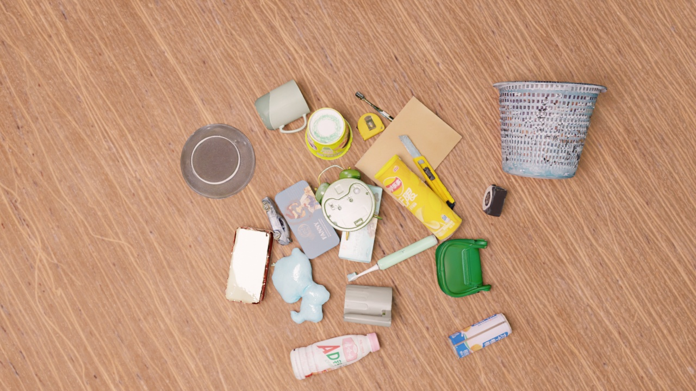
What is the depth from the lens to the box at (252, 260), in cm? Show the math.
Opposite edges: (255, 228), (243, 303)
Actual size parallel to the image plane: about 17.0 cm
Apparent size = sqrt((255 - 243)^2 + (303 - 228)^2) = 76 px
Focal length: about 500 px
Depth = focal length * actual size / apparent size = 500 * 17.0 / 76 = 111.8 cm
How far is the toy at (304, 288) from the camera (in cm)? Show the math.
Opposite edges: (281, 258), (319, 321)
Actual size parallel to the image plane: about 16.8 cm
Apparent size = sqrt((319 - 281)^2 + (321 - 258)^2) = 74 px
Depth = focal length * actual size / apparent size = 500 * 16.8 / 74 = 113.5 cm
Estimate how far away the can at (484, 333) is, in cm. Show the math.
Opposite edges: (452, 348), (508, 321)
Actual size parallel to the image plane: about 13.8 cm
Apparent size = sqrt((508 - 452)^2 + (348 - 321)^2) = 62 px
Depth = focal length * actual size / apparent size = 500 * 13.8 / 62 = 111.3 cm
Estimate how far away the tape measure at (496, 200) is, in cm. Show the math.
Opposite edges: (498, 186), (489, 215)
Actual size parallel to the image plane: about 6.9 cm
Apparent size = sqrt((498 - 489)^2 + (215 - 186)^2) = 30 px
Depth = focal length * actual size / apparent size = 500 * 6.9 / 30 = 115.0 cm
